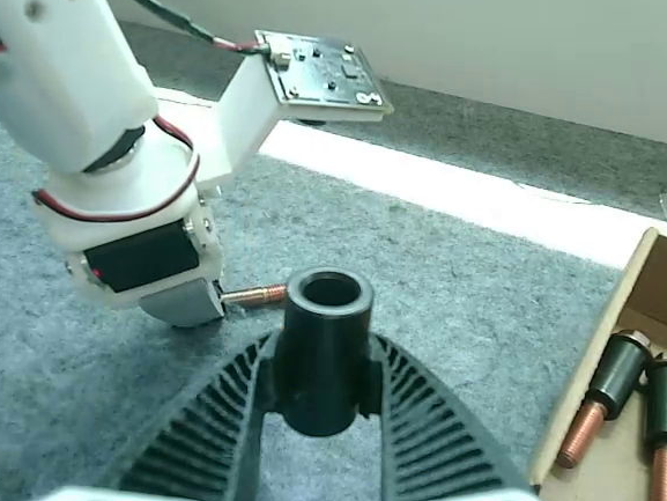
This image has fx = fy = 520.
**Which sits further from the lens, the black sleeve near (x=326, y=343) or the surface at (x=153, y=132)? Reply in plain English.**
Out of the surface at (x=153, y=132) and the black sleeve near (x=326, y=343), the one further from the camera is the surface at (x=153, y=132).

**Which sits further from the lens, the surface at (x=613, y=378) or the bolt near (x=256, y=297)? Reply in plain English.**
Out of the bolt near (x=256, y=297) and the surface at (x=613, y=378), the one further from the camera is the bolt near (x=256, y=297).

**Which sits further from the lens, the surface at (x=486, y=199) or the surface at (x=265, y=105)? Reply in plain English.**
Out of the surface at (x=265, y=105) and the surface at (x=486, y=199), the one further from the camera is the surface at (x=486, y=199).

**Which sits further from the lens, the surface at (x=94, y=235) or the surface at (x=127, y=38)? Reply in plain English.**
Out of the surface at (x=127, y=38) and the surface at (x=94, y=235), the one further from the camera is the surface at (x=127, y=38).

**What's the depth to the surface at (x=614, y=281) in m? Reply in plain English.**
The distance from the camera to the surface at (x=614, y=281) is 0.291 meters.

